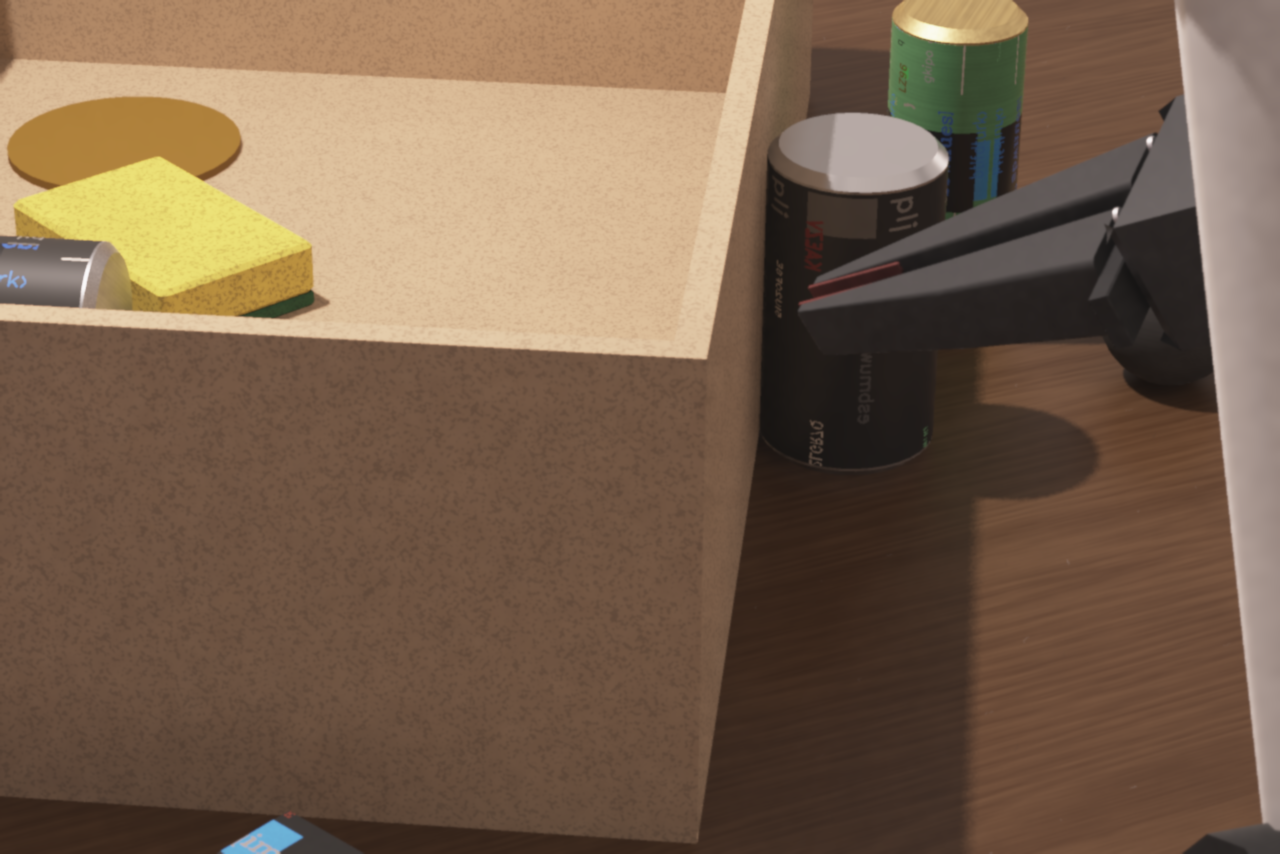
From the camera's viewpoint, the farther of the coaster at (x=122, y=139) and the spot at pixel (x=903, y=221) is the coaster at (x=122, y=139).
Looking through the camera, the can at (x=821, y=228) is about 1153 mm away.
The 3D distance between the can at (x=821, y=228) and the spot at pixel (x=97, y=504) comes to 311 mm.
